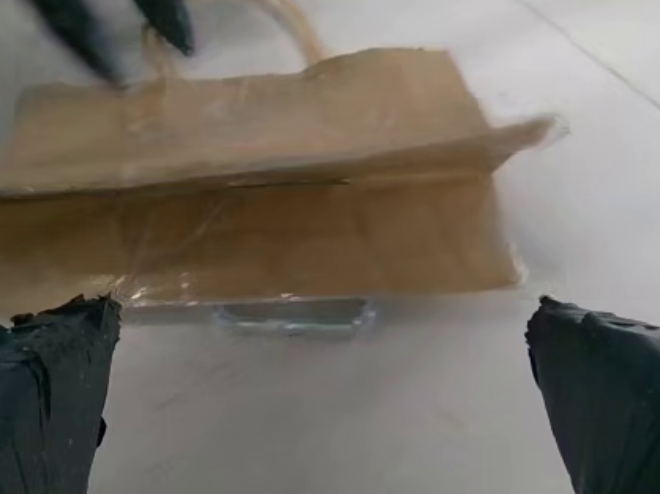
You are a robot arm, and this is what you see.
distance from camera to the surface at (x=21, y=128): 10.1 in.
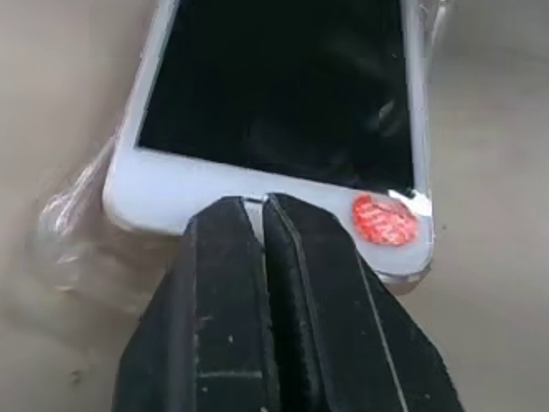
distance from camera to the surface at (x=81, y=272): 4.1 in.
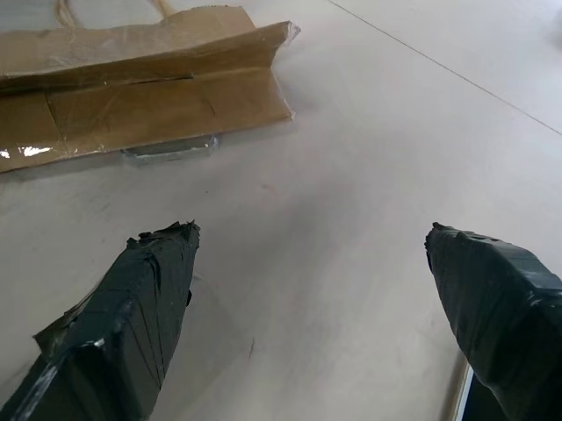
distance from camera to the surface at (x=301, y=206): 7.9 in.
